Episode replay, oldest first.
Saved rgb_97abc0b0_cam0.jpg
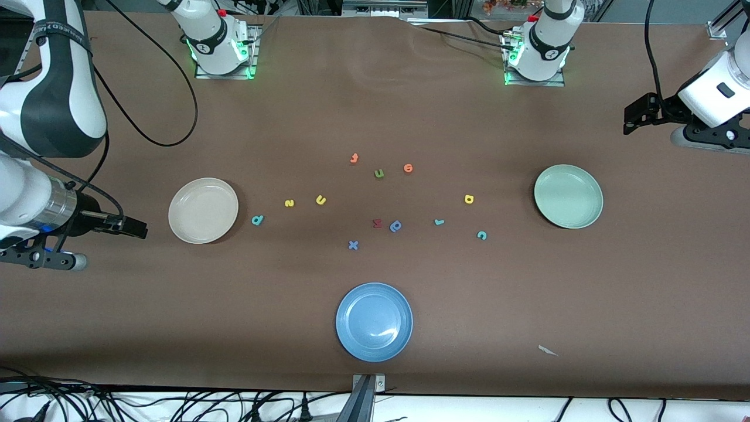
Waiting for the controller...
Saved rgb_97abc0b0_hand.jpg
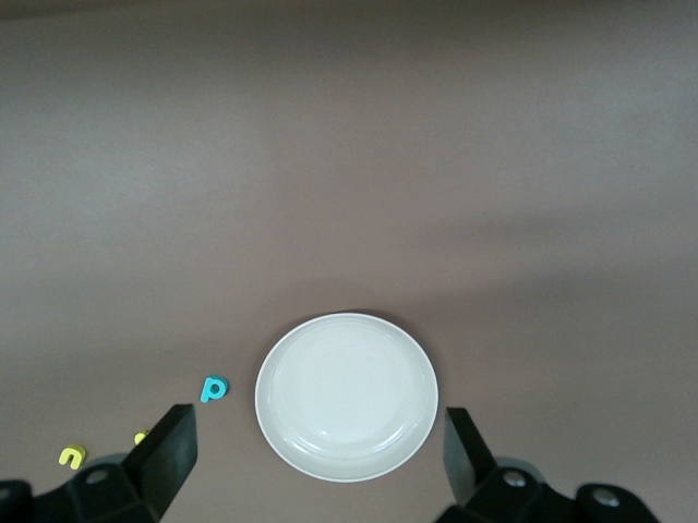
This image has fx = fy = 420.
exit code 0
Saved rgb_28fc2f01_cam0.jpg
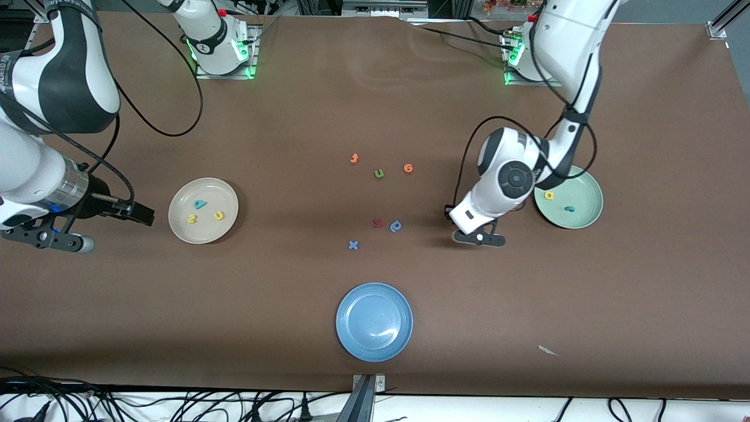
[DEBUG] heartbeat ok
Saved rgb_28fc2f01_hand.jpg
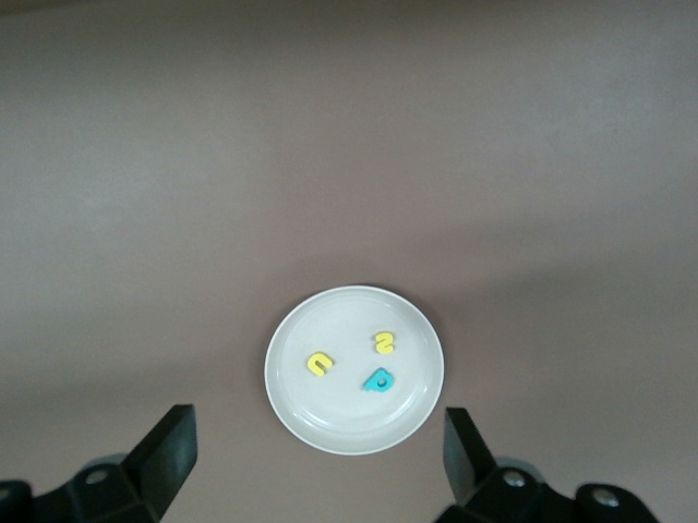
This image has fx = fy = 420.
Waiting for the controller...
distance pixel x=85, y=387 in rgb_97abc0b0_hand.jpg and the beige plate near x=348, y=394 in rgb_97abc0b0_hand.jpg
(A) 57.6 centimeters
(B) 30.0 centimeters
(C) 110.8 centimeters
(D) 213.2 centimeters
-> B
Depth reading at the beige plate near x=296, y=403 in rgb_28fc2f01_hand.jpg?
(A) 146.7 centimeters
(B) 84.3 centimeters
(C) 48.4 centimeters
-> C
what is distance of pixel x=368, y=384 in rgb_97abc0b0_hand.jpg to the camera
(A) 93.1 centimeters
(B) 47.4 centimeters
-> B
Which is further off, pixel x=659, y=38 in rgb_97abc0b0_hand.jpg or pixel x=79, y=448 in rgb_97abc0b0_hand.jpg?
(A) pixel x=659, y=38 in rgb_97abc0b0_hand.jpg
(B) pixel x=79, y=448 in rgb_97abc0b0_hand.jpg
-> B
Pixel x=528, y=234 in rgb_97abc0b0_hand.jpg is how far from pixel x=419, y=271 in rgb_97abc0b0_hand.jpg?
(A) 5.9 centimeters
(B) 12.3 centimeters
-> B
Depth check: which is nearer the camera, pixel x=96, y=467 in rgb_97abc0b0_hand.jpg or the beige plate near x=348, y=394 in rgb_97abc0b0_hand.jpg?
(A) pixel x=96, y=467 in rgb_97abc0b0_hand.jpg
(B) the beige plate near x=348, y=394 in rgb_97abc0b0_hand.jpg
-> A
